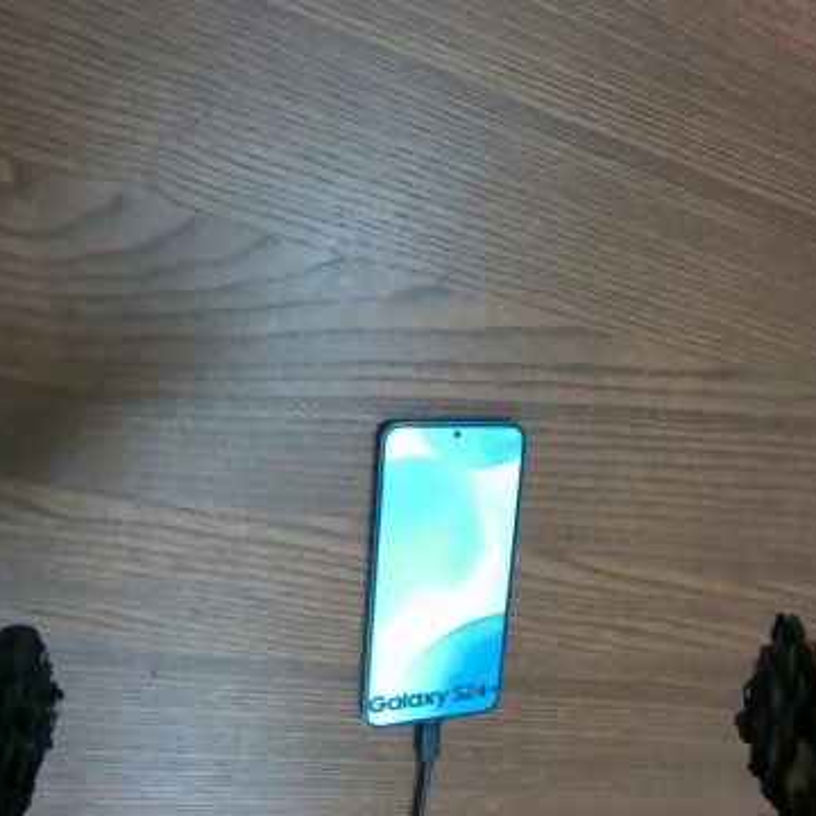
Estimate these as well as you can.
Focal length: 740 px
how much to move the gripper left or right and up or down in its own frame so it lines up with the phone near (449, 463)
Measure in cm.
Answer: You'd move 1.7 cm to the right and 10.8 cm down.
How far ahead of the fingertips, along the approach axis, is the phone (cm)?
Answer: Around 23.8 cm forward.
